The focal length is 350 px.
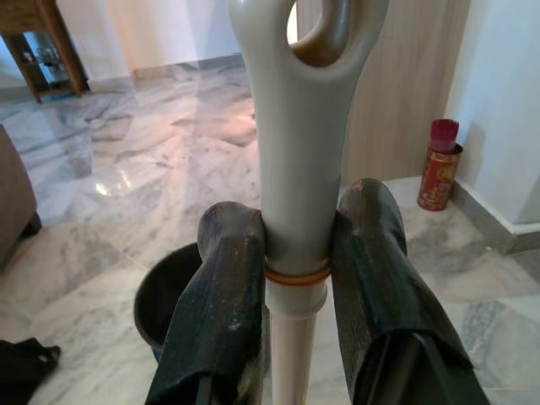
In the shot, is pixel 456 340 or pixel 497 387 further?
pixel 497 387

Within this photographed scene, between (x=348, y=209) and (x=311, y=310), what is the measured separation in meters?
0.038

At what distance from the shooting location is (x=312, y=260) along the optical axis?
0.313 ft

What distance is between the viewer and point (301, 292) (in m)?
0.103

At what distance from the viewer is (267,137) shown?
2.97 inches

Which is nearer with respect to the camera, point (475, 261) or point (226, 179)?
point (475, 261)

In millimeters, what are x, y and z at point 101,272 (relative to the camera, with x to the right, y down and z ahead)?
(-567, 237, 1127)

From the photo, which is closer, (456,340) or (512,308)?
(456,340)

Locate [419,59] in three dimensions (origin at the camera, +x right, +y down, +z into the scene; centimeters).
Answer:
(46.0, -44.8, 109.6)

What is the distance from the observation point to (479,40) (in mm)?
1006

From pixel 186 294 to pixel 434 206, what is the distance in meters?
1.269

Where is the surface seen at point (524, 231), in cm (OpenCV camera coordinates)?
(70.9, 8.8, 98.3)

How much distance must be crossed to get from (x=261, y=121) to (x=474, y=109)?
1203 millimetres

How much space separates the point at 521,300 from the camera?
91.7 cm

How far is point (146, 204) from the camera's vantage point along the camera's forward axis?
1.409 metres

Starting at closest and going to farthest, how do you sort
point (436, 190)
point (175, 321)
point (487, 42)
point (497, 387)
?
1. point (175, 321)
2. point (497, 387)
3. point (487, 42)
4. point (436, 190)

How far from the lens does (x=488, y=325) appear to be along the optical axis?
0.876 m

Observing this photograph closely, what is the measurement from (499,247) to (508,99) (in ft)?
1.417

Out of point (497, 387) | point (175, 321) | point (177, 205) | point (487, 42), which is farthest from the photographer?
point (177, 205)

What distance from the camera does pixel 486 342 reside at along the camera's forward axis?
84.7cm

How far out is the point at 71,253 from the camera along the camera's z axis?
121.5 cm

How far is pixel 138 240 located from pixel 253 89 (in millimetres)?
1271
